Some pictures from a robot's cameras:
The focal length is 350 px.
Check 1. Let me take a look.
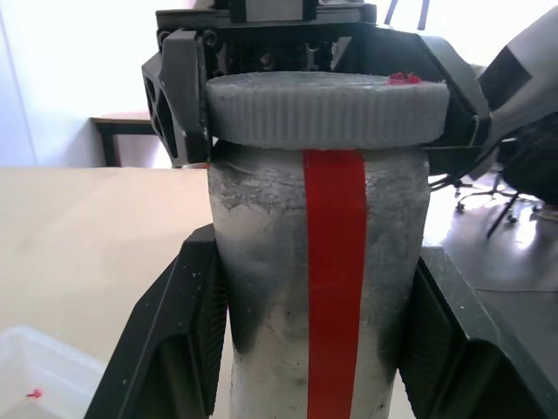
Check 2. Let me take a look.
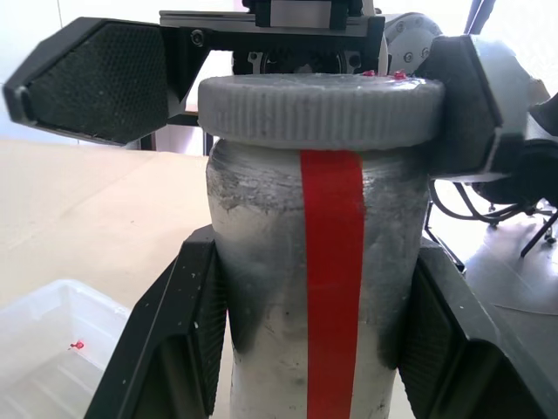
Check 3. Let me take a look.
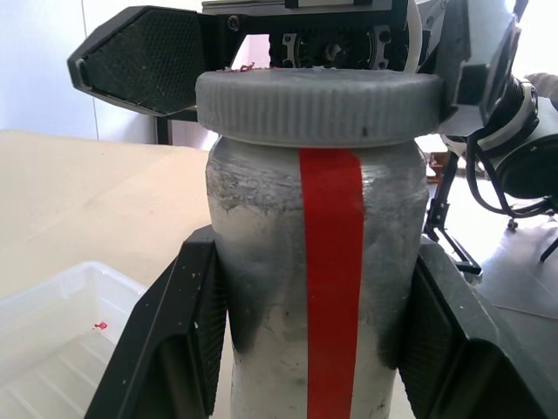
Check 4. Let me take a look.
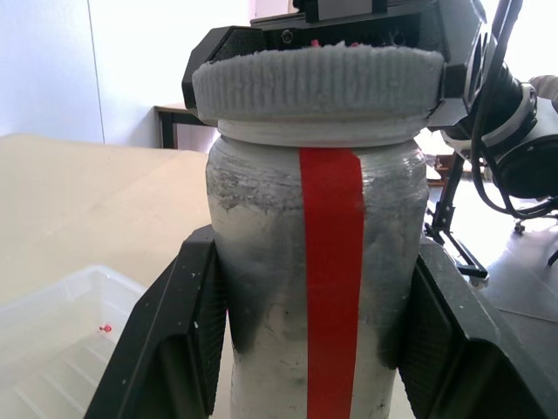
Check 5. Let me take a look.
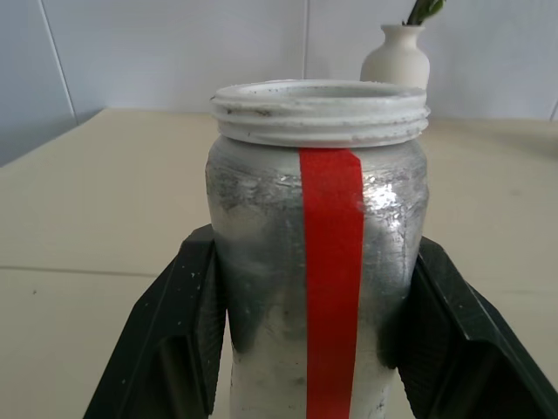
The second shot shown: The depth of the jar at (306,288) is 6 centimeters.
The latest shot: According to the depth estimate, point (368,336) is 7 centimeters from the camera.
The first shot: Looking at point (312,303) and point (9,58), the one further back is point (9,58).
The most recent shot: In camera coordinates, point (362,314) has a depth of 7 centimeters.
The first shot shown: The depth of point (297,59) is 12 centimeters.
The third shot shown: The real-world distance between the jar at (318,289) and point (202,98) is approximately 4 centimeters.
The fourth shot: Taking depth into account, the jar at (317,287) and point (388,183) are 2 centimeters apart.
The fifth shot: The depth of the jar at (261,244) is 6 centimeters.
